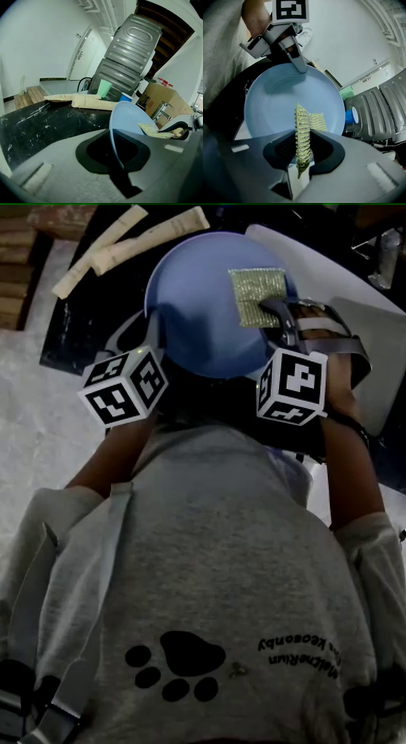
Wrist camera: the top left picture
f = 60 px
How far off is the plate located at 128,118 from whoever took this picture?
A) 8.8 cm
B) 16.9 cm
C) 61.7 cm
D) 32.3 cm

B

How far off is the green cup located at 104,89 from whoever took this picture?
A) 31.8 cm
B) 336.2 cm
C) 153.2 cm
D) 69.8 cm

A

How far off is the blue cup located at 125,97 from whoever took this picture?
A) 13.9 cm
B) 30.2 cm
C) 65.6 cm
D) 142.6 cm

B

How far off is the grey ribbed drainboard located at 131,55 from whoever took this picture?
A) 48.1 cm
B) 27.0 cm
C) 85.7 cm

A

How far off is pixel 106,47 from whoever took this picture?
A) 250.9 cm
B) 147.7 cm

A

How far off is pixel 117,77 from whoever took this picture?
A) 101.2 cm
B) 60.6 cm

B

